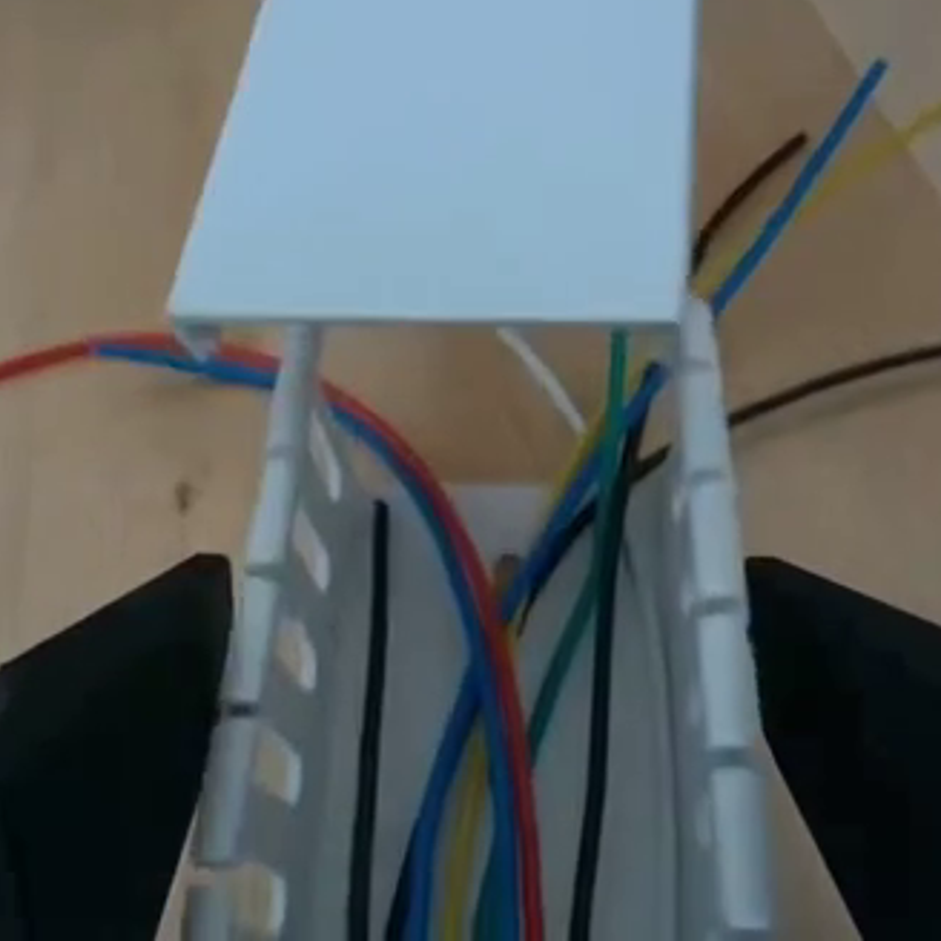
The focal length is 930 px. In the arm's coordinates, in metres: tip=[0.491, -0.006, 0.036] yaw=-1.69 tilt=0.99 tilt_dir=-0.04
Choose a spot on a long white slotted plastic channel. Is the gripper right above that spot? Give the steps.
Long white slotted plastic channel: pixel (477, 514)
Spot straight below the gripper: (506, 672)
Error right in the image ~ -0.002 m
Error up in the image ~ 0.028 m
Image right, in the arm's axes = (cos(yaw), sin(yaw)) = (cos(-1.69), sin(-1.69)) = (-0.119, -0.993)
Image up, in the arm's axes = (-sin(yaw), cos(yaw)) = (0.993, -0.119)
Move = error right * image right + error up * image up = -0.002 * (-0.119, -0.993) + 0.028 * (0.993, -0.119) = (0.028, -0.001) m
Goal = tip + move = (0.491, -0.006) + (0.028, -0.001) = (0.519, -0.007) m
Length of the move = sqrt(0.028**2 + (-0.001)**2) = 0.028 m
Lined up (within 0.02 m)? 0.028 >= 0.02, so no
